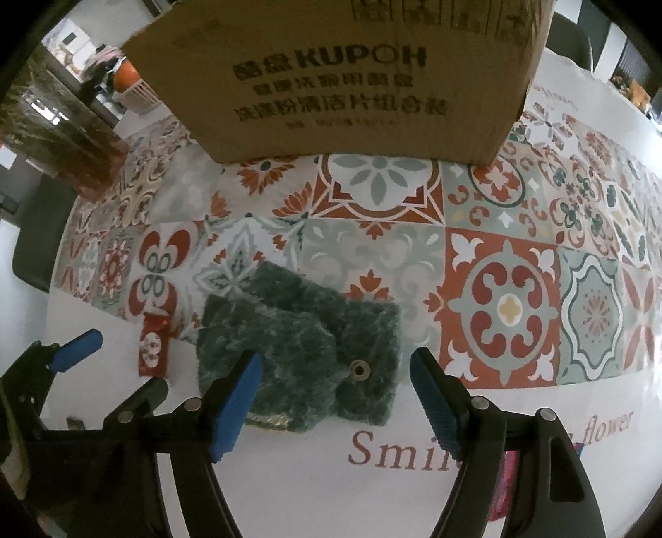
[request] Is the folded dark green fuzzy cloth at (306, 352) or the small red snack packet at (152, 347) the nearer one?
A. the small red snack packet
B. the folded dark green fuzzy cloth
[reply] B
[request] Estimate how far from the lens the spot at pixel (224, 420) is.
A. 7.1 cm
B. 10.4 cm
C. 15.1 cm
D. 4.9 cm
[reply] A
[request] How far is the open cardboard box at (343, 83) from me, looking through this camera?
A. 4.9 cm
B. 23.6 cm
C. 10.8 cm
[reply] C
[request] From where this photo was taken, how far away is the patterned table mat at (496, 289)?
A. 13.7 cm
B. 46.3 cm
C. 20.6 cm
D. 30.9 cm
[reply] A
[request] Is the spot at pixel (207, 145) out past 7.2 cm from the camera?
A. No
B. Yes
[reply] B
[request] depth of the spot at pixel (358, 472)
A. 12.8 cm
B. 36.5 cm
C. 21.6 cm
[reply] A
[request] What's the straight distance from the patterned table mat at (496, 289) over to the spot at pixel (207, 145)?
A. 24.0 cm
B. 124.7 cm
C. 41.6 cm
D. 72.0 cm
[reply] A
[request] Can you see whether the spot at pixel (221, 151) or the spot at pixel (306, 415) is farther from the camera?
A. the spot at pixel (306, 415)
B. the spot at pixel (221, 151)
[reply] B
